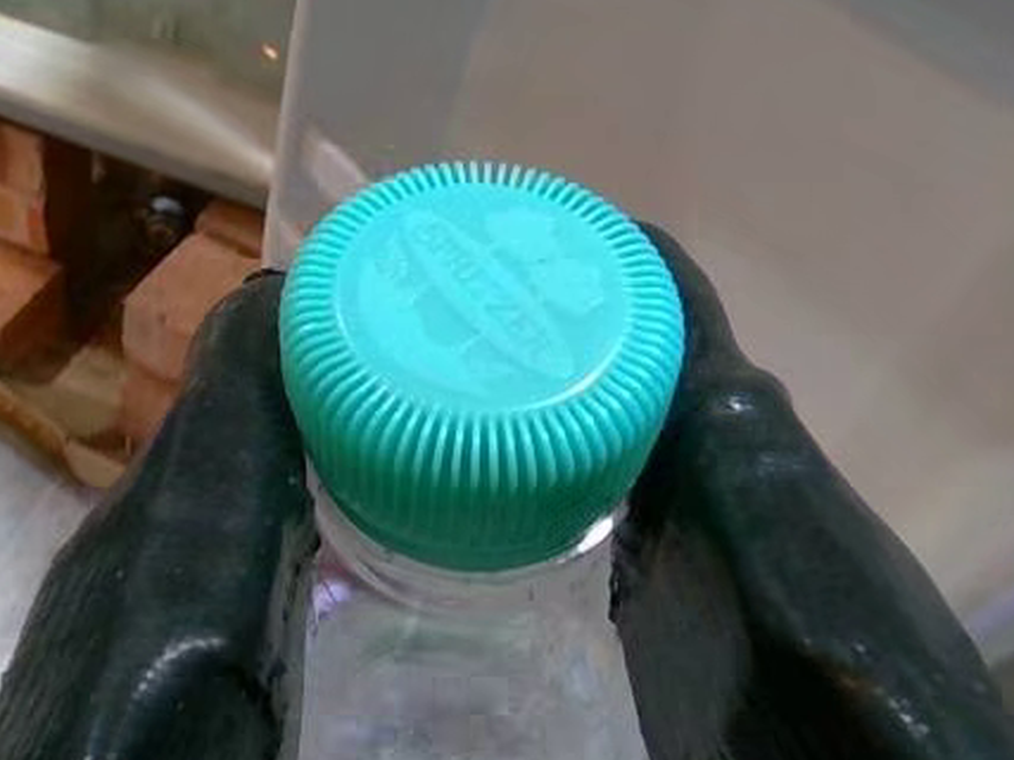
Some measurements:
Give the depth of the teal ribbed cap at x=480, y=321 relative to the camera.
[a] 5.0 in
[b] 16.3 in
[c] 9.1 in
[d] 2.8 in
d

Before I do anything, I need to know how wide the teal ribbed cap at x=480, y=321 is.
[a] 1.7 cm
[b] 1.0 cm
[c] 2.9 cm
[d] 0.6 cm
c

